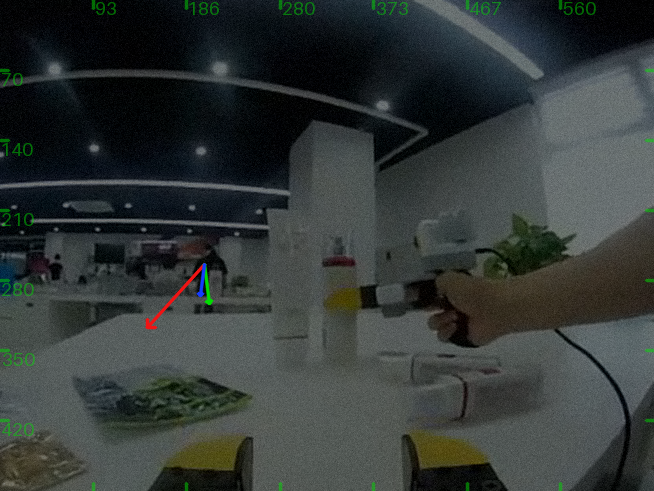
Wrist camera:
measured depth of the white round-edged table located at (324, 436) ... 0.17 metres
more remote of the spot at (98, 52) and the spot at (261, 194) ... The spot at (261, 194)
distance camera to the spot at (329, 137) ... 3.16 metres
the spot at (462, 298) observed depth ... 0.34 metres
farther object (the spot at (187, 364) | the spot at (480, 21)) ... The spot at (480, 21)
